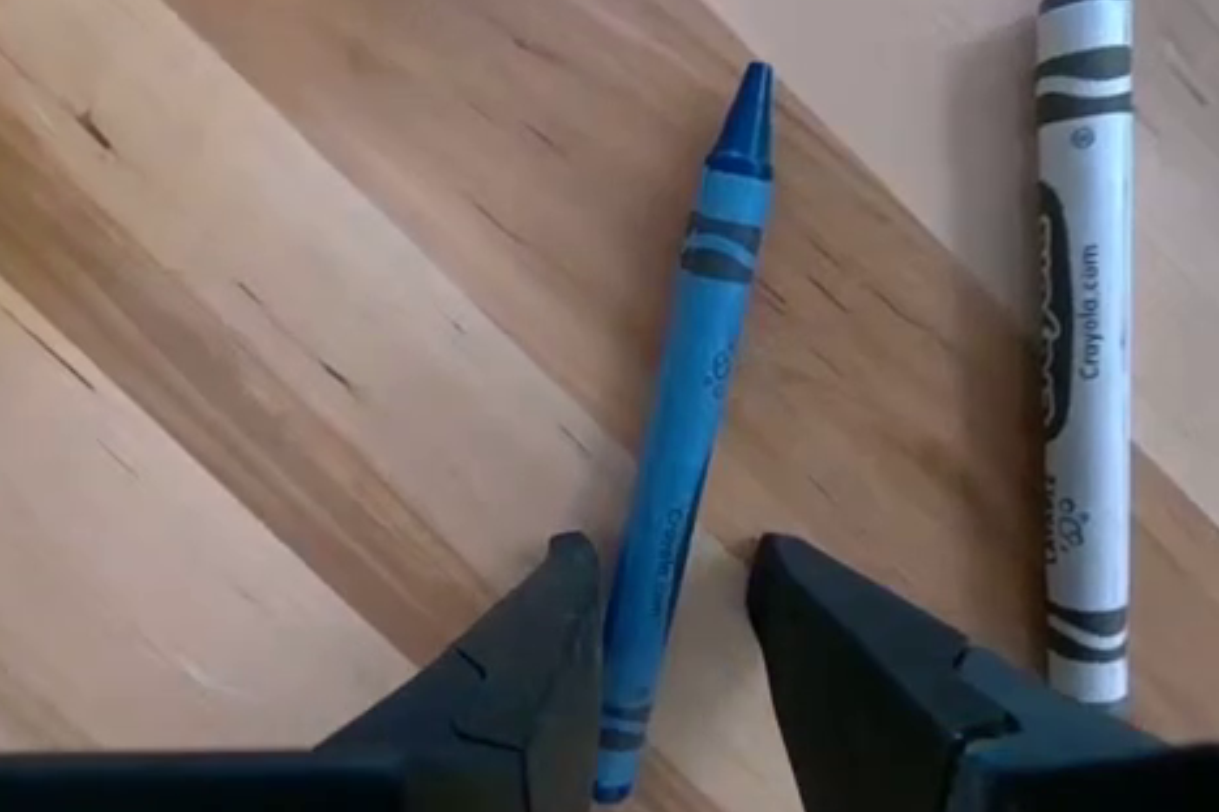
Q1. In the camera's image, would moving the grey crayon at (1081,325) straight to the right head it toward the blue paper-wrapped crayon at (682,406)?
[A] yes
[B] no
A1. B

Q2. If this shot were displayed unmirrored, unlike a selfie preview, is the grey crayon at (1081,325) on the left or right of the blue paper-wrapped crayon at (682,406)?
[A] left
[B] right
A2. B

